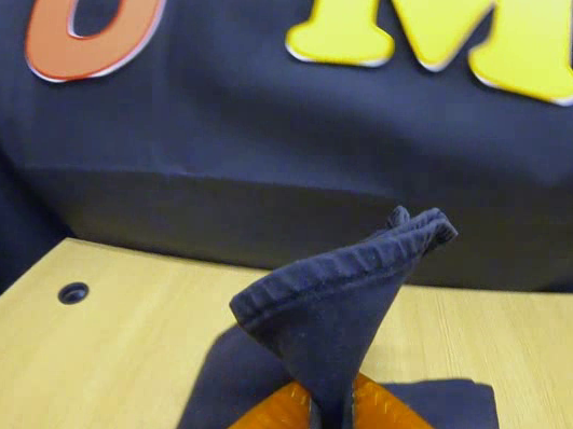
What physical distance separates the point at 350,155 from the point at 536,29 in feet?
0.863

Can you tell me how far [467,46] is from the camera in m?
0.269

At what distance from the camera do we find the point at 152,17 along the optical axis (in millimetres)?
337

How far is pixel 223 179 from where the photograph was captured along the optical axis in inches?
16.34

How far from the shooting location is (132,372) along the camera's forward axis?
0.366m

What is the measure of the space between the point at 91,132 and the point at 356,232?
40.4 centimetres

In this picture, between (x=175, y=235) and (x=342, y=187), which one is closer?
(x=342, y=187)

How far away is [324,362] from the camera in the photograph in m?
0.109

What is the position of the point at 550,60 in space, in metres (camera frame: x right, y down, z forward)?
(0.258, -0.190, 0.243)

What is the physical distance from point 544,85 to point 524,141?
0.075 m

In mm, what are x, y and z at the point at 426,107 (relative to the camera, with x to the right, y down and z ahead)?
(138, -128, 317)

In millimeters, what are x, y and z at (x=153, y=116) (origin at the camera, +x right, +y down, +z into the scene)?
(-170, -140, 398)

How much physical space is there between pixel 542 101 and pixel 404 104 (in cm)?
15.1

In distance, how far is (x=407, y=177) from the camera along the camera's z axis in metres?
0.356

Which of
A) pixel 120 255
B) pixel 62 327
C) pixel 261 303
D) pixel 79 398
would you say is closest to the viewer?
pixel 261 303

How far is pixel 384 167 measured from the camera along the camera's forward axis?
358mm

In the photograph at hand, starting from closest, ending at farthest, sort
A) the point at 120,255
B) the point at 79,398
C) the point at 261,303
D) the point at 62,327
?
the point at 261,303 < the point at 79,398 < the point at 62,327 < the point at 120,255

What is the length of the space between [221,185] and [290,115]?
0.131 meters

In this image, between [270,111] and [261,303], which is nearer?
[261,303]

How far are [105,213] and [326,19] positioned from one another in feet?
1.445

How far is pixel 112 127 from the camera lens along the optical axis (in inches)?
16.50

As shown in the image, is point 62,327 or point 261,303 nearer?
point 261,303

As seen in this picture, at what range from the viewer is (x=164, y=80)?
14.65 inches
